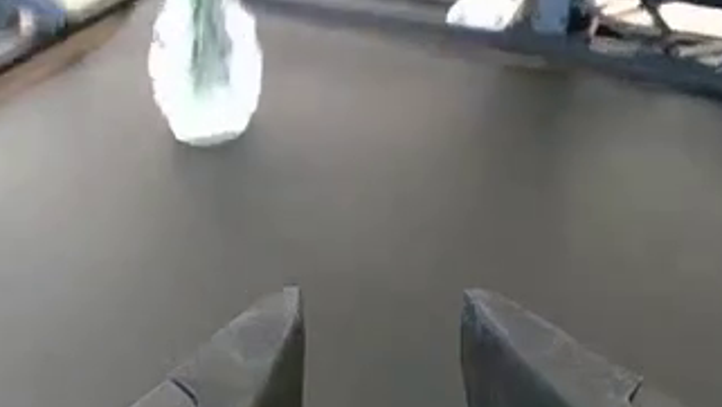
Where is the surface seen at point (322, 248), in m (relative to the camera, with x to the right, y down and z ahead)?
(-0.021, 0.024, 0.396)

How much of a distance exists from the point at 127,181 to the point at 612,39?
15.03 inches

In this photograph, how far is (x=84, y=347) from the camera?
0.334 meters

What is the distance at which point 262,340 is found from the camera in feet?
0.275

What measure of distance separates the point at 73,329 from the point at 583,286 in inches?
10.03

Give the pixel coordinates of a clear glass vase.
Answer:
(201, 46)

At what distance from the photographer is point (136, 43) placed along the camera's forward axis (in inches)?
23.80

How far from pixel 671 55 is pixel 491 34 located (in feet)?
0.449

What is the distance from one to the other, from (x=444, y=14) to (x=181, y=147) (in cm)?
27.3

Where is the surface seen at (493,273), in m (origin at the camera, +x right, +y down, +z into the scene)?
(0.069, 0.036, 0.384)

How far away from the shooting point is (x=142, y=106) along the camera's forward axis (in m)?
0.516

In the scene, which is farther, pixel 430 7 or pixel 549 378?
pixel 430 7

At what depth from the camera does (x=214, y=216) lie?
41.5cm

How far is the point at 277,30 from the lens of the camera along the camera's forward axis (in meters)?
0.631

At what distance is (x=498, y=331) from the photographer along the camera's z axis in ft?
0.290

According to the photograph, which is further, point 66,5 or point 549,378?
point 66,5

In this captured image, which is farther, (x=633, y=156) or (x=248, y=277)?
(x=633, y=156)

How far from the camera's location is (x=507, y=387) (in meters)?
0.086
